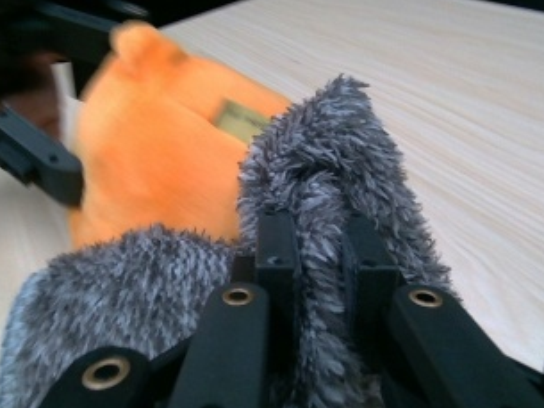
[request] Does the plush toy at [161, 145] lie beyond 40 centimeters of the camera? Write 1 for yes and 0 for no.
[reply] 0
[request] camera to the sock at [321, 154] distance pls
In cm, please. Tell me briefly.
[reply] From where the picture was taken, the sock at [321, 154] is about 10.7 centimeters away.
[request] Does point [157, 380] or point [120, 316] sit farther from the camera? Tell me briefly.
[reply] Comparing how far point [157, 380] and point [120, 316] are from the camera, the farther is point [120, 316].
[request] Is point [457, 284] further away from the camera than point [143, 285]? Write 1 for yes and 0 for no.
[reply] 1
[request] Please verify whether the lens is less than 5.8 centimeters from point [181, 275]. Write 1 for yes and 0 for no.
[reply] 0
